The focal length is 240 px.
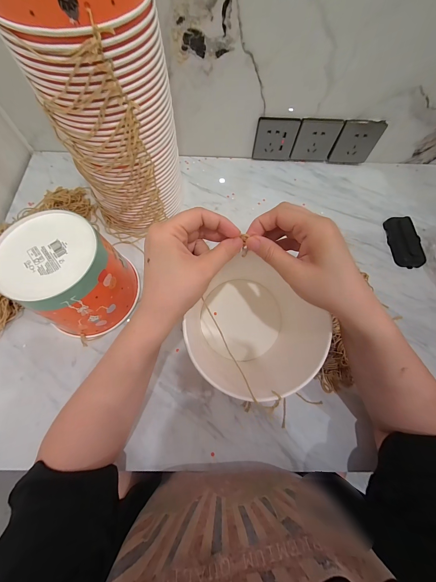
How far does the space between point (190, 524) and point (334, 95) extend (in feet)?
2.143

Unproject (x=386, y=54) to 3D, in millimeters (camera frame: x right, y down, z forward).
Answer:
(271, -380, 376)

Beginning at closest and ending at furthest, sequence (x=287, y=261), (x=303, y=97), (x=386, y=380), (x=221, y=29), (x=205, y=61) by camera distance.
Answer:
(x=287, y=261), (x=386, y=380), (x=221, y=29), (x=205, y=61), (x=303, y=97)

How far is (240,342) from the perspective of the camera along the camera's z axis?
38.6 centimetres

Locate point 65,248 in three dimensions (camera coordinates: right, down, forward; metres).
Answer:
(-0.201, -0.057, 0.313)

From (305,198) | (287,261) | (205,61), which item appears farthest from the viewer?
(305,198)

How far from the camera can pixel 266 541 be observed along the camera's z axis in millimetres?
225

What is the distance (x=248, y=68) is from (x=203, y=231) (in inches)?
13.90

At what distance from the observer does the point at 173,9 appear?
328mm

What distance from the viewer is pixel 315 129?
1.587 feet

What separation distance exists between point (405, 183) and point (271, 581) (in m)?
0.711

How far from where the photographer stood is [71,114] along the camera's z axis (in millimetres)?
262

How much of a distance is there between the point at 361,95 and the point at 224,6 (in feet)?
0.915

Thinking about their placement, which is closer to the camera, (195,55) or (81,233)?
(81,233)

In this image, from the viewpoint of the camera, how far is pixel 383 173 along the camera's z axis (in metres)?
0.553

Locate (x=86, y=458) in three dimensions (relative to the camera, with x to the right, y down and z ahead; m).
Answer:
(-0.134, 0.169, 0.247)

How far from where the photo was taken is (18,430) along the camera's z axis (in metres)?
0.341

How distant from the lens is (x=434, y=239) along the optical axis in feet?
1.463

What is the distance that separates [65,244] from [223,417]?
0.331 m

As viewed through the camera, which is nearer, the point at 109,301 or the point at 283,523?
the point at 283,523

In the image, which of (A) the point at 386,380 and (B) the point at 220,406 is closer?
(A) the point at 386,380

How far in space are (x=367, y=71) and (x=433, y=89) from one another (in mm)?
140

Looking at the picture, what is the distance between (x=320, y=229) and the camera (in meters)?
0.206
